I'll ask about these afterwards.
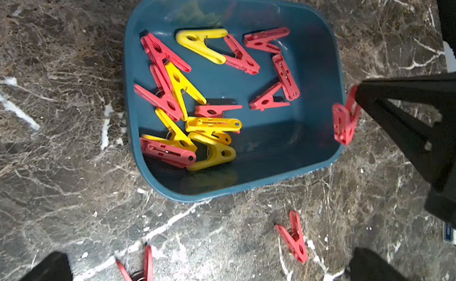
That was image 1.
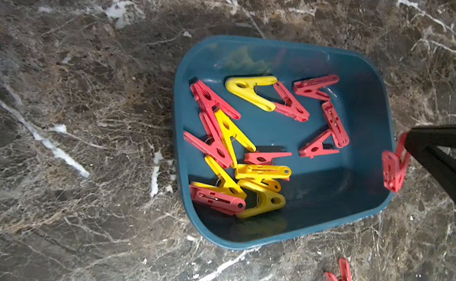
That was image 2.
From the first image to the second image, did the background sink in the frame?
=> yes
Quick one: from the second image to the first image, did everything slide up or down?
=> up
